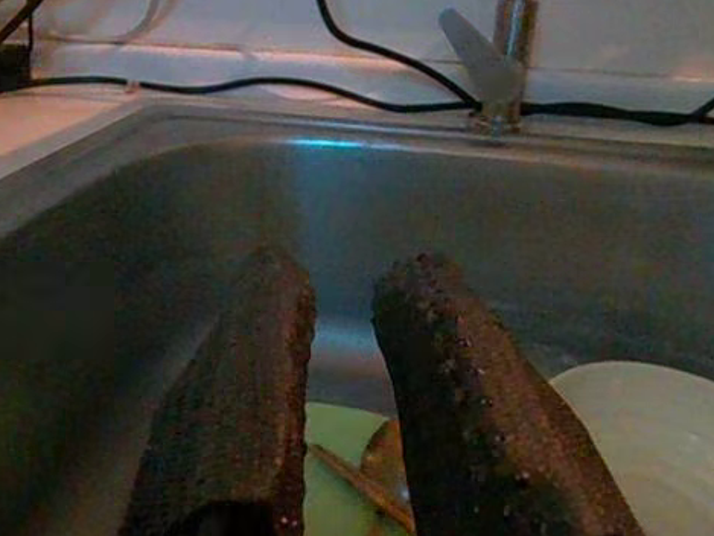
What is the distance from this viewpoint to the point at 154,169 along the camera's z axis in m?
0.37

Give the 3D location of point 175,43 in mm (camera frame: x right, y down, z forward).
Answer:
(-153, -189, 490)

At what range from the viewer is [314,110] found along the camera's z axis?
17.96 inches

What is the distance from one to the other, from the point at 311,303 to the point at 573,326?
15.29 inches

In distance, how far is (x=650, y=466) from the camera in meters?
0.35

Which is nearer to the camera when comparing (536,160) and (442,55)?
(536,160)

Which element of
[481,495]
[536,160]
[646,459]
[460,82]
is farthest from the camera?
[460,82]

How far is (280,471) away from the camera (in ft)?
0.20

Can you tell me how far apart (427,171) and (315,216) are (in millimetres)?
84

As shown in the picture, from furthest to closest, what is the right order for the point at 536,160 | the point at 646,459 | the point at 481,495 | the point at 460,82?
the point at 460,82 → the point at 536,160 → the point at 646,459 → the point at 481,495

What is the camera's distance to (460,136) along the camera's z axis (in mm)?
420

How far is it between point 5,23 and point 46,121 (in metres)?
0.15

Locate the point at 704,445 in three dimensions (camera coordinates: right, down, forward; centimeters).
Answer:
(19.4, 9.9, 36.2)

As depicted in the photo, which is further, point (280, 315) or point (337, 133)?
point (337, 133)

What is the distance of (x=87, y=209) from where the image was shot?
0.32 m

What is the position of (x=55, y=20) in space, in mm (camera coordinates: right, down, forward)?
(-257, -211, 485)

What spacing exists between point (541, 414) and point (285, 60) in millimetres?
460

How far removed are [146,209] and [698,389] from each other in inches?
14.03

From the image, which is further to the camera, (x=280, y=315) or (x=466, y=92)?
(x=466, y=92)

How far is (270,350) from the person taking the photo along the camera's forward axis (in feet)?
0.23

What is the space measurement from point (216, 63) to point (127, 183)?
17.8 centimetres

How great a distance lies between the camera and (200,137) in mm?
401

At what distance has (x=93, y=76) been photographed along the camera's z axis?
1.609 feet
